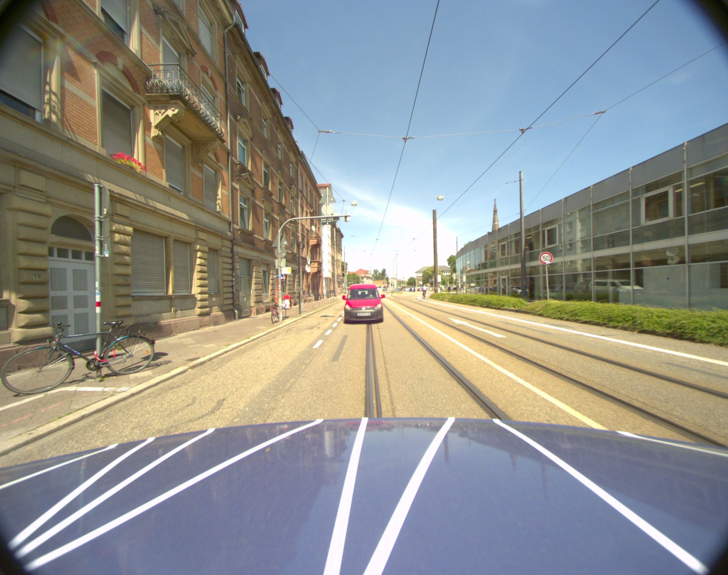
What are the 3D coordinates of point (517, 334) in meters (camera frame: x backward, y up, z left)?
(-8.39, -1.46, -4.98)

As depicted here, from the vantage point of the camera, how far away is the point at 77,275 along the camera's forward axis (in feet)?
20.5

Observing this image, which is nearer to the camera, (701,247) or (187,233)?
(187,233)

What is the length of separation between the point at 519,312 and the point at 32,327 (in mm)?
17149

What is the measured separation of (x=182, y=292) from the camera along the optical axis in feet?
31.5

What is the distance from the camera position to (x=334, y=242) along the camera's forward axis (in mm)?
52578

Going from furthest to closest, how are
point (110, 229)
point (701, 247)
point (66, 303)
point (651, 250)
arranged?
point (651, 250)
point (701, 247)
point (110, 229)
point (66, 303)

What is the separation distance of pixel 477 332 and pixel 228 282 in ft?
36.6

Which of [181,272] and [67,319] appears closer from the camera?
[67,319]

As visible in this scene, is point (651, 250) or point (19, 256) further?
point (651, 250)

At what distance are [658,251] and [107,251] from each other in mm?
20518

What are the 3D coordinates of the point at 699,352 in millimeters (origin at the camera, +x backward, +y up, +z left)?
(-5941, -1445, -7759)

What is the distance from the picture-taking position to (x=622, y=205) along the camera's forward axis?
1299 cm

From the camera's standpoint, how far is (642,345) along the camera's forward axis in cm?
666

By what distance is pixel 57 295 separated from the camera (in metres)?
5.80

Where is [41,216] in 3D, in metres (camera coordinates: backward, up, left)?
(-5.19, 1.50, 6.59)

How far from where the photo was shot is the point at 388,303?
82.8 ft

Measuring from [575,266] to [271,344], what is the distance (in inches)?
787

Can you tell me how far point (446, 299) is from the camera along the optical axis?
26454mm

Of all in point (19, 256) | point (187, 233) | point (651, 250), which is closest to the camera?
point (19, 256)

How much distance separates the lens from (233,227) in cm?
1285

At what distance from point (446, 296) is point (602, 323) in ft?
62.5

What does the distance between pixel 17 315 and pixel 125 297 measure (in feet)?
7.11
